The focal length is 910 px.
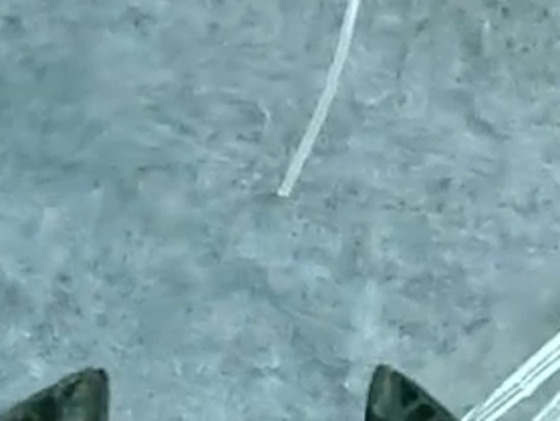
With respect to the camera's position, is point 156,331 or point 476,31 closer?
point 156,331

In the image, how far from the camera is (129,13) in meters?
0.26

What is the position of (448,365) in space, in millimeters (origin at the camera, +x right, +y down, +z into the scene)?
(44, 41, 247)

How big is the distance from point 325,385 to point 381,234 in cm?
4.4

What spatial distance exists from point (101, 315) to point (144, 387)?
2.3 cm

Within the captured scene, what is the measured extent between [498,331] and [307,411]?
5.5cm

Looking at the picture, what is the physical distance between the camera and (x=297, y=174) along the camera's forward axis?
0.831ft

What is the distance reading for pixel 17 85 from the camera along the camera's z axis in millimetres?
253

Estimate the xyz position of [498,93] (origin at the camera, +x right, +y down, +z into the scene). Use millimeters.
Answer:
(60, -32, 261)

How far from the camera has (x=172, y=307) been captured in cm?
24.5

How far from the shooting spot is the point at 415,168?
0.26 metres

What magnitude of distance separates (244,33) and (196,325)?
0.08 metres

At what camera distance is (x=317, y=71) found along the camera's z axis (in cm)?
25.9

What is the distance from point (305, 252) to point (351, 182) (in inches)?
0.93

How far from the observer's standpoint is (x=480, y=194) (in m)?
0.26

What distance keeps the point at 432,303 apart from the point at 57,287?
102 millimetres

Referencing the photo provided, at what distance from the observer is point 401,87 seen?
0.853ft

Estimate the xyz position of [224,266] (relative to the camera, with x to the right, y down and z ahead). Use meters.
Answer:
(-0.015, 0.015, 0.248)

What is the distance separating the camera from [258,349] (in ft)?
0.80
